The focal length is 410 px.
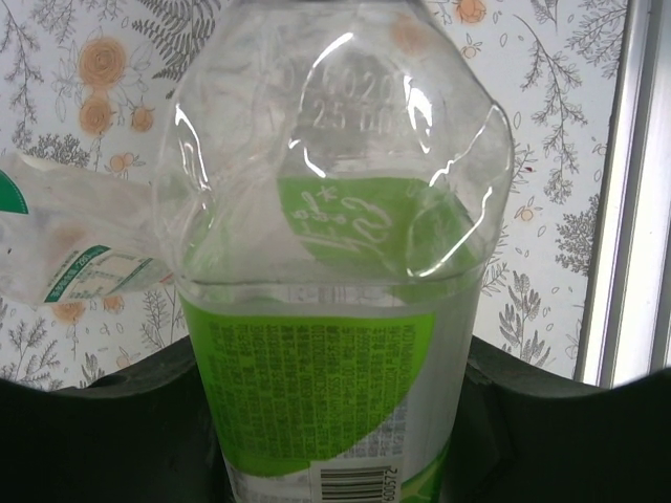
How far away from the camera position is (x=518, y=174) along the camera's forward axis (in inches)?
10.85

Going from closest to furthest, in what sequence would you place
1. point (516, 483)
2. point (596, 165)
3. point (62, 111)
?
point (516, 483) → point (596, 165) → point (62, 111)

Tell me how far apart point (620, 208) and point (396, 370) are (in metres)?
0.28

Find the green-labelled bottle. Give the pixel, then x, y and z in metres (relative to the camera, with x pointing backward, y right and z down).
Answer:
(325,314), at (-0.060, -0.001, 0.009)

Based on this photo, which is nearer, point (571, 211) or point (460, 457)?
point (460, 457)

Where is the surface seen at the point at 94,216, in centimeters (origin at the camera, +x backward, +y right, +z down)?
(-18.9, -11.0, -1.7)

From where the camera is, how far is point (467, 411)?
78mm

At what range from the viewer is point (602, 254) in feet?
0.88

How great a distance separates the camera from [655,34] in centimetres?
26.6

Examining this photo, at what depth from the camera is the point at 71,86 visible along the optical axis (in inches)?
12.58

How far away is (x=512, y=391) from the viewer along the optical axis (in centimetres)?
6.3

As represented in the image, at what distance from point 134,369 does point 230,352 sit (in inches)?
1.06

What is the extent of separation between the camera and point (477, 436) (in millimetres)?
74

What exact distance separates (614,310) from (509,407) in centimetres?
25.9

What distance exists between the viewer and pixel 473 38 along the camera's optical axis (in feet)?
0.92

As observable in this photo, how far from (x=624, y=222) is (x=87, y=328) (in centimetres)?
39.3

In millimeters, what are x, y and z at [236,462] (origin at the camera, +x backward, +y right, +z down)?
(-81, -19, 42)

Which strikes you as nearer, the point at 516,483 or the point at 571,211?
the point at 516,483
